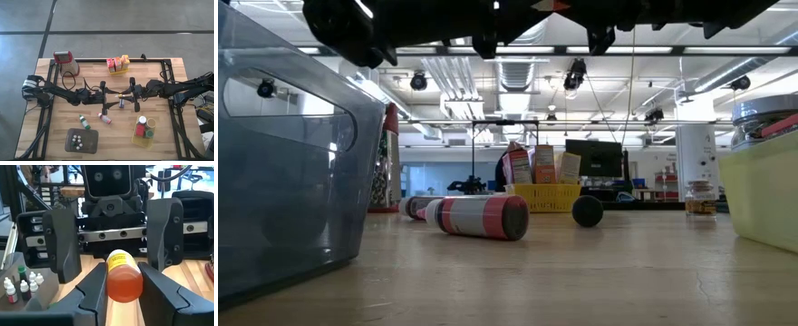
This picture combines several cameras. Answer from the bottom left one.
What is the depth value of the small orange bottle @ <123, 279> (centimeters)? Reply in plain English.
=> The small orange bottle @ <123, 279> is at a depth of 9 cm.
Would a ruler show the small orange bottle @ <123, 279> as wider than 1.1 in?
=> No
